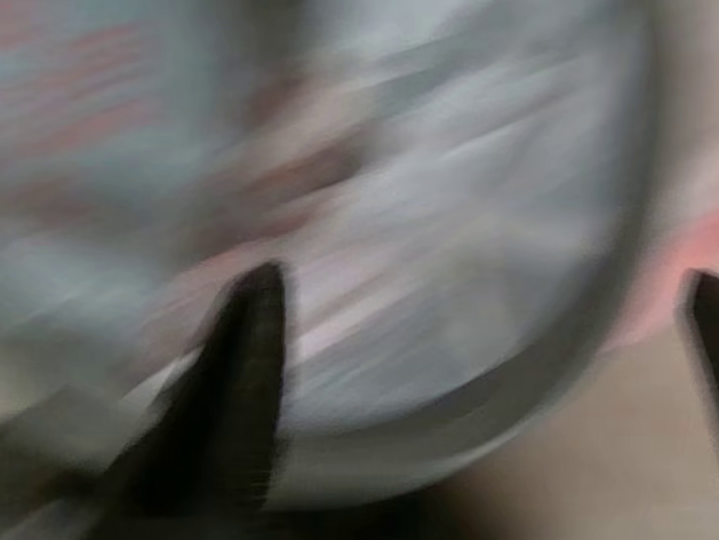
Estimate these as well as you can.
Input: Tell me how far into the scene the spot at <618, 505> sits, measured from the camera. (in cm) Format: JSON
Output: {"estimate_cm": 58.4}
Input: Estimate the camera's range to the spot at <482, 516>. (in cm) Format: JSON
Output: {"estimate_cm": 64.5}
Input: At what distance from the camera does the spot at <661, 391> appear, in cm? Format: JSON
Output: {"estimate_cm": 51.5}
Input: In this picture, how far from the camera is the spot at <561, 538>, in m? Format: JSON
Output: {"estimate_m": 0.625}
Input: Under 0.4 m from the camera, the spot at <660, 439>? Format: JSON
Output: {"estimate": false}
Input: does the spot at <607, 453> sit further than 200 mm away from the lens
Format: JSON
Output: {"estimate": true}
